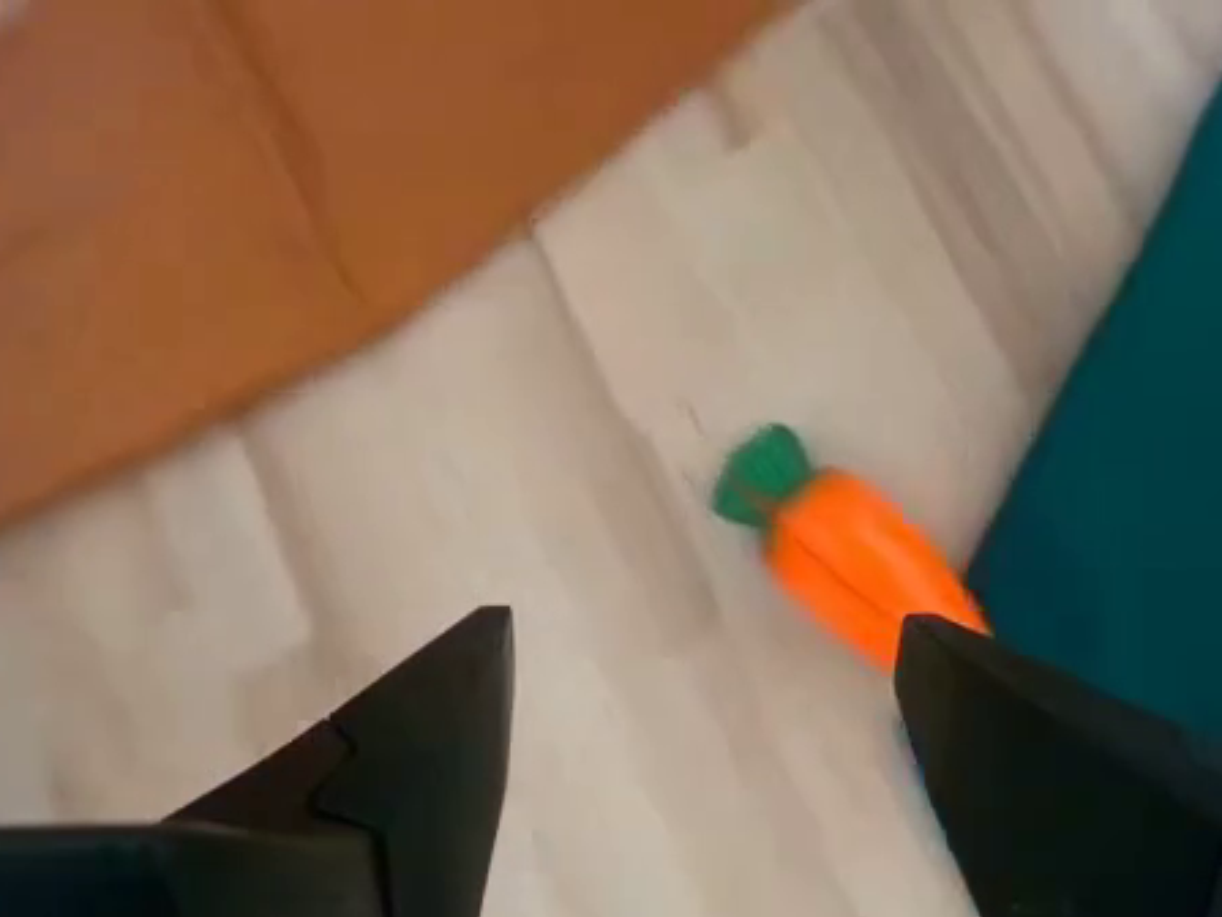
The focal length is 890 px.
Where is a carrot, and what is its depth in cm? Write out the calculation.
Position in the image: (844, 555)
Endpoints: (798, 601), (892, 506)
Size in the image = √((892 - 798)² + (601 - 506)²) = 134 px
Physical size ≈ 3.6 cm
Distance from the camera = focal length · physical size / size in the image = 890 · 3.6 / 134 = 23.9 cm
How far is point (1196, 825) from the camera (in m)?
0.062
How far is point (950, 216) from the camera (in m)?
0.272
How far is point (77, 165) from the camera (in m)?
0.373
